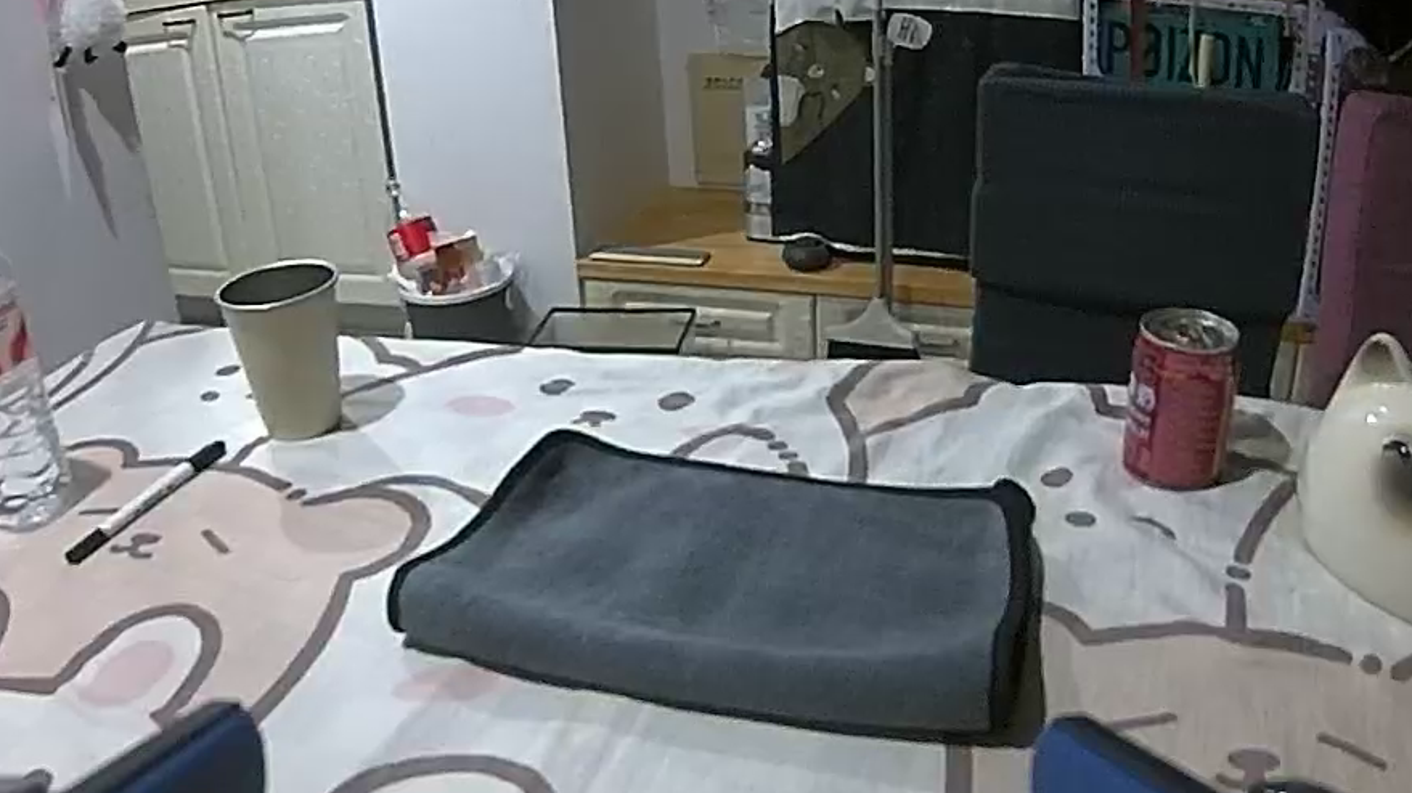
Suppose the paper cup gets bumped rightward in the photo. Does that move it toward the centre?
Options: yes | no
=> yes
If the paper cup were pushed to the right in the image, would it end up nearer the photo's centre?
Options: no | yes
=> yes
